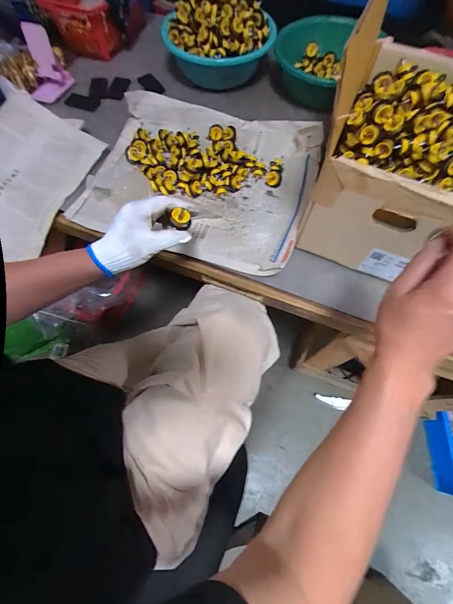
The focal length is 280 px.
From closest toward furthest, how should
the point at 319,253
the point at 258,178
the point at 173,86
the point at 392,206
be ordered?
the point at 392,206
the point at 319,253
the point at 258,178
the point at 173,86

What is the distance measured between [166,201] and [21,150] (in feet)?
1.43

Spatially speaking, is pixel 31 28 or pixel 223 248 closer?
pixel 223 248

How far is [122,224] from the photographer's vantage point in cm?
39.2

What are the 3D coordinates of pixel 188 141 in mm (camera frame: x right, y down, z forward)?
(-81, -344, 608)

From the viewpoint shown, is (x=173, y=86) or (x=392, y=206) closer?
(x=392, y=206)

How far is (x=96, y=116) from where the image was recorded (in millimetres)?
674

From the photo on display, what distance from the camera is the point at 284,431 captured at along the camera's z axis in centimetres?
95.5

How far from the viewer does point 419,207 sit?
36.1 cm

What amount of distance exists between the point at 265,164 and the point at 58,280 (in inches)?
17.96

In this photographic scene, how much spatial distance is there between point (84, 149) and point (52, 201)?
5.35 inches

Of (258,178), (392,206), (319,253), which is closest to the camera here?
(392,206)

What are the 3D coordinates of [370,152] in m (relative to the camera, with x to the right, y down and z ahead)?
(0.232, -0.241, 0.458)

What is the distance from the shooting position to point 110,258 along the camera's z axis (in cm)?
39.9

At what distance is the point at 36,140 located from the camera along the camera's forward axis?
60.4 centimetres

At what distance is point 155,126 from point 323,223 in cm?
44.7

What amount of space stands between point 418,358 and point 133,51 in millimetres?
942

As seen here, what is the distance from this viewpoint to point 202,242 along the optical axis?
543 millimetres

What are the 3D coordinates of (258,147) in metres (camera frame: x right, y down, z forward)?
(0.073, -0.351, 0.644)

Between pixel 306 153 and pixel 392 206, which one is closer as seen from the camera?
pixel 392 206

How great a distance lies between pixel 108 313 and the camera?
1121 mm

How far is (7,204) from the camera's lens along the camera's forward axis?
0.58 m

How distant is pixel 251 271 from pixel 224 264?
0.05 metres
